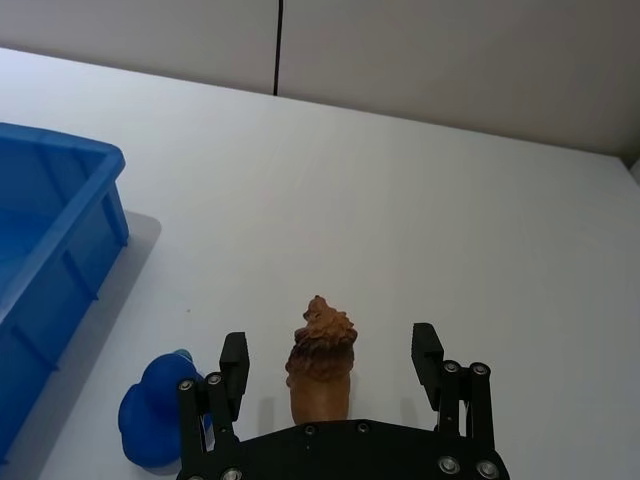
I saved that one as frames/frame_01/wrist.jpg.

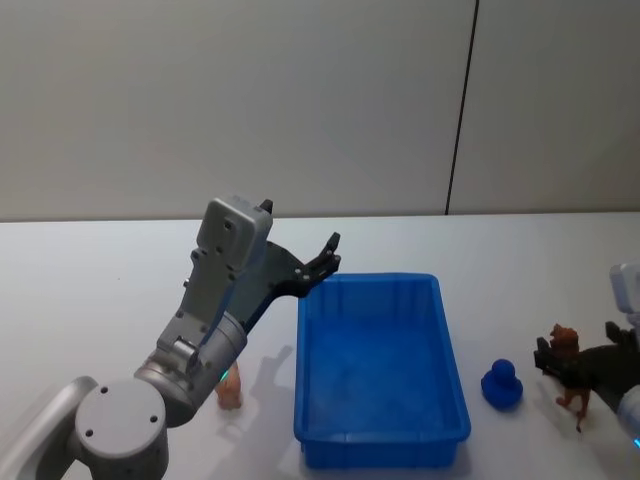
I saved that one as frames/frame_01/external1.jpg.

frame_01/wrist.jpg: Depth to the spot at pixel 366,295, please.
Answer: about 0.288 meters
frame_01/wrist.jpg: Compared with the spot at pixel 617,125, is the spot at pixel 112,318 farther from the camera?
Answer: no
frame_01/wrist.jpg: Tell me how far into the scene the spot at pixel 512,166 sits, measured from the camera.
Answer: about 0.426 meters
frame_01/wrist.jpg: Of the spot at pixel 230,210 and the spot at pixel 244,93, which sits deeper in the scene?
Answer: the spot at pixel 244,93
